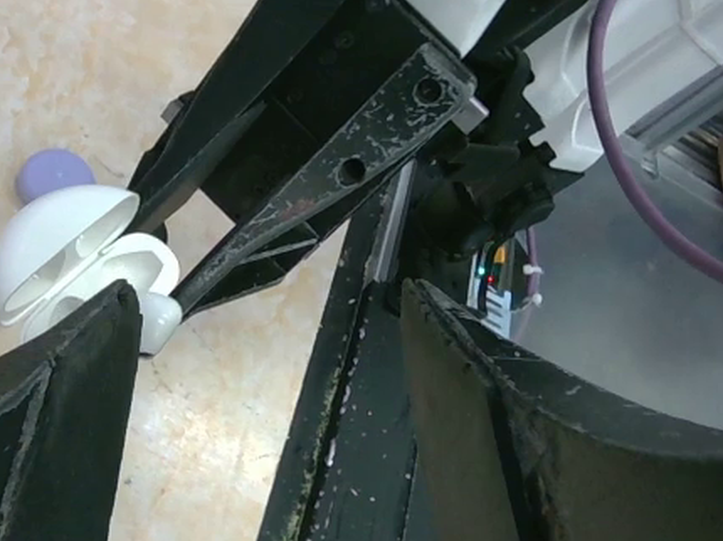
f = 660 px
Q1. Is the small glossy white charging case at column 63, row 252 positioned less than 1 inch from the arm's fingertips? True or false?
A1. false

